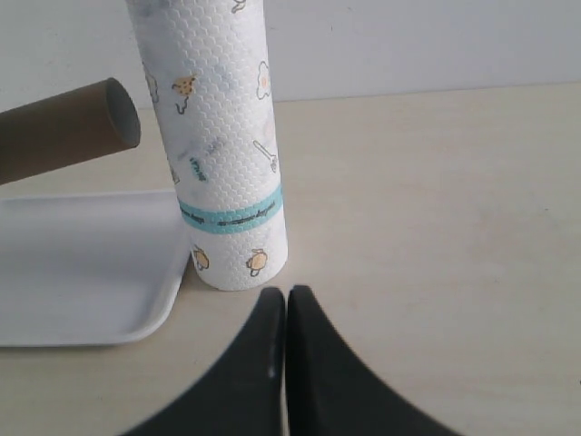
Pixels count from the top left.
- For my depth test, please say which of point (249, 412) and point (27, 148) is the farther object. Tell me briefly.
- point (27, 148)
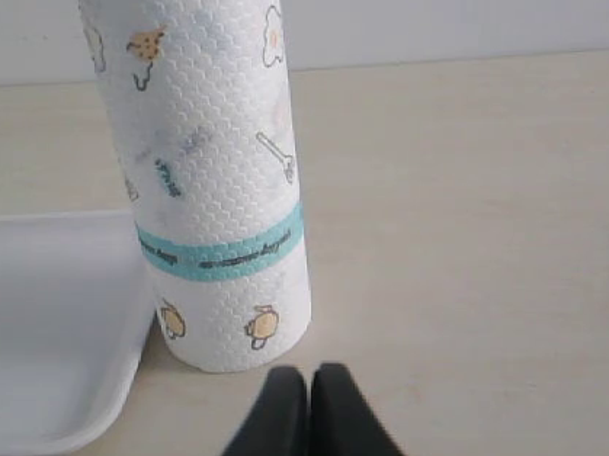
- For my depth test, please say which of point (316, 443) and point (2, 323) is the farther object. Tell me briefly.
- point (2, 323)
